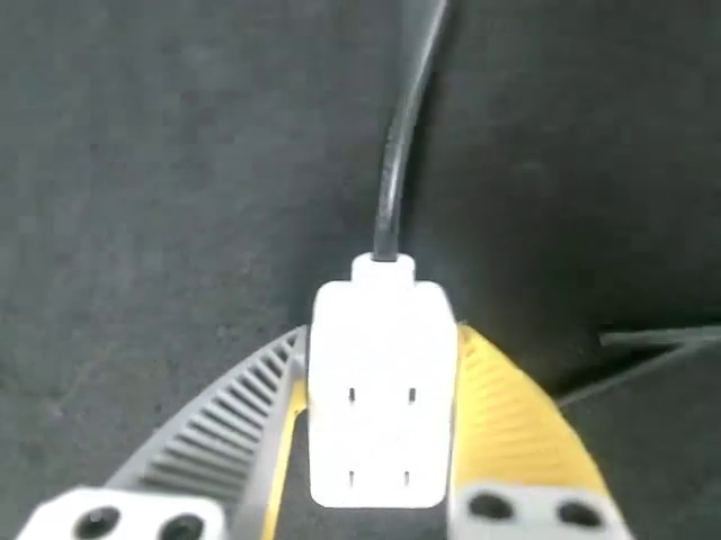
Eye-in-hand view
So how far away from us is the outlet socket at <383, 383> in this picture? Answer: Approx. 93 mm.
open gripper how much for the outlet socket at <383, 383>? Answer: Approx. 27 mm.
